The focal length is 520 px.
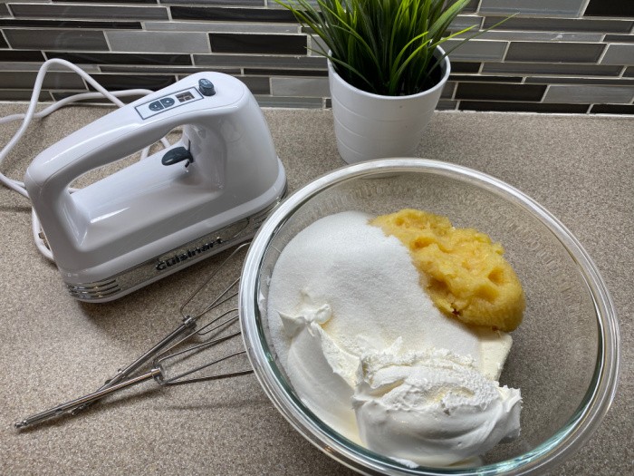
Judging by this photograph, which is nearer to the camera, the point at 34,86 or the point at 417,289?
the point at 417,289

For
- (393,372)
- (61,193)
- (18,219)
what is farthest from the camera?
(18,219)

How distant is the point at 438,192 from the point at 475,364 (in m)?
0.21

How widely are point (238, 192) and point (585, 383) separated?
41 cm

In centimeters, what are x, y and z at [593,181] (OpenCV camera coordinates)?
(39, -8, 72)

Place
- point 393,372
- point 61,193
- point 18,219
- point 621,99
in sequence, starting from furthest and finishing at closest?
point 621,99 → point 18,219 → point 61,193 → point 393,372

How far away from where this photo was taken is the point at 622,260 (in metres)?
0.64

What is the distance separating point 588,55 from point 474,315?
0.50 metres

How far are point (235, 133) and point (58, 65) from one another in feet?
1.31

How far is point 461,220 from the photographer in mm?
607

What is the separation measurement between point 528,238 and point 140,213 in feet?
1.42

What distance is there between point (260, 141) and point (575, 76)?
52 cm

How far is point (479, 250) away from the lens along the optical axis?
53 centimetres

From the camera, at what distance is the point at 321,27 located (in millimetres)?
677

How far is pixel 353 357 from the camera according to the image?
48cm

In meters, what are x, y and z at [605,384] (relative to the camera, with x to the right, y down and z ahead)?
(0.25, 0.13, 0.45)

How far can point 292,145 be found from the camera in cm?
76

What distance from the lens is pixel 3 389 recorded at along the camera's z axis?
1.76 ft

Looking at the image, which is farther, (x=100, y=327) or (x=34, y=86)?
(x=34, y=86)

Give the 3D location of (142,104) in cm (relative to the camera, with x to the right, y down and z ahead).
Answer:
(-18, -14, 53)

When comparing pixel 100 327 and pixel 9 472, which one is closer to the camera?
pixel 9 472

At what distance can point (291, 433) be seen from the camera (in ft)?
1.69

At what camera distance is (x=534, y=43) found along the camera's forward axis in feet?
2.46
